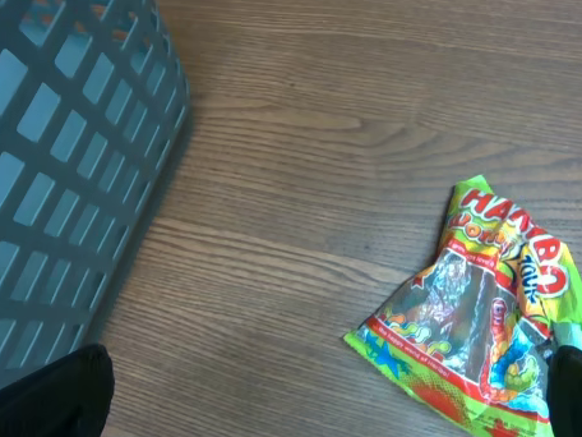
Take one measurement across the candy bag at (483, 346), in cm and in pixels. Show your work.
True size ≈ 13.5 cm
Opposite edges: (436, 411), (559, 243)
Size in the image = sqrt((559 - 436)^2 + (411 - 243)^2) = 208 px
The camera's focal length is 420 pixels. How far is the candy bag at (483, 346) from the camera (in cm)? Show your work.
Distance = focal length * true size / size in the image = 420 * 13.5 / 208 = 27.3 cm
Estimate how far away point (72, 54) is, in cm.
20.2
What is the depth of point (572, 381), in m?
0.075
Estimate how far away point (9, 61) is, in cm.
17.2
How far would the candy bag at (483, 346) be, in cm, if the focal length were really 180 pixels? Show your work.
Distance = focal length * true size / size in the image = 180 * 13.5 / 208 = 11.7 cm
